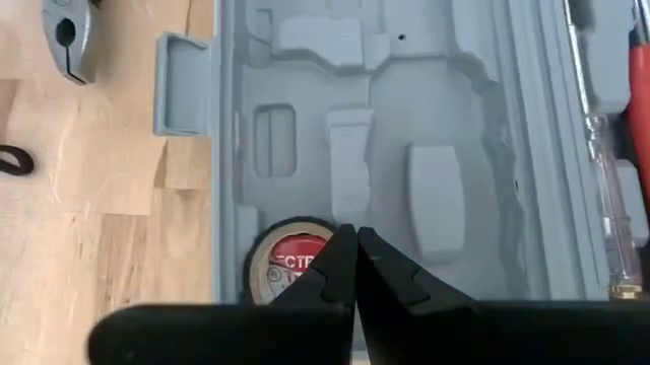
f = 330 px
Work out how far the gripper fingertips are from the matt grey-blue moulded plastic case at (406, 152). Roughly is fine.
The matt grey-blue moulded plastic case at (406, 152) sits 5 cm from the gripper's fingertips.
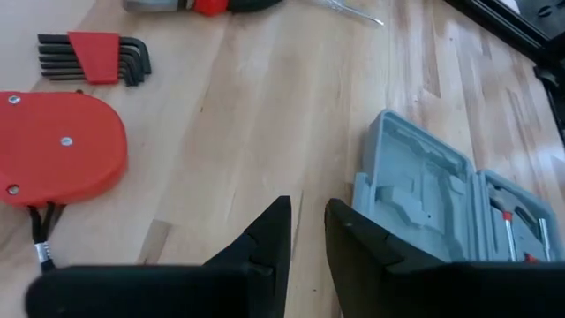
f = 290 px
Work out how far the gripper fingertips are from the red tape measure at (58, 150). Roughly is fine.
The red tape measure at (58, 150) sits 13 cm from the gripper's fingertips.
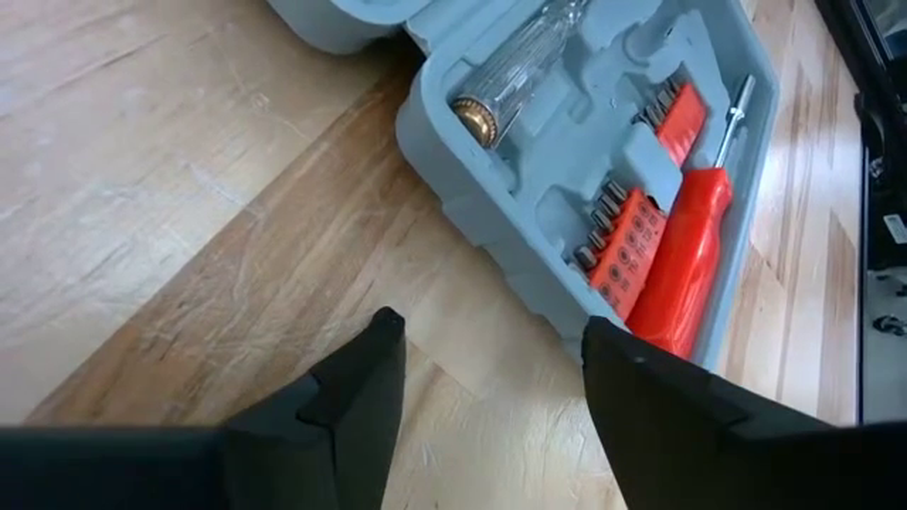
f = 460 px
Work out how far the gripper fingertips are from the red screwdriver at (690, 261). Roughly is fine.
The red screwdriver at (690, 261) sits 7 cm from the gripper's fingertips.
